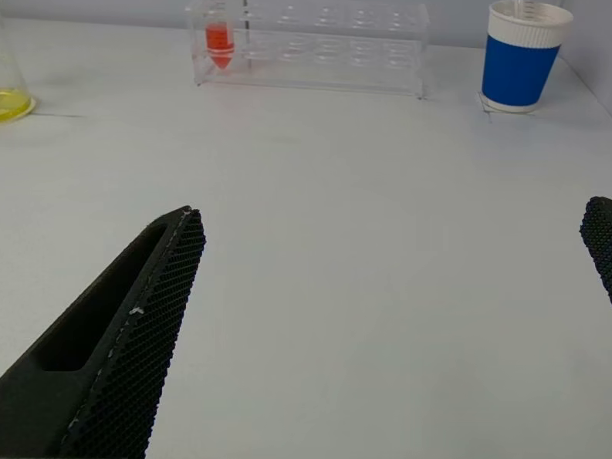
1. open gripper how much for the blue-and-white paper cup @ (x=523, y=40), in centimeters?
6.3
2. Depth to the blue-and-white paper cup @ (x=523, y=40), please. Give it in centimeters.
45.3
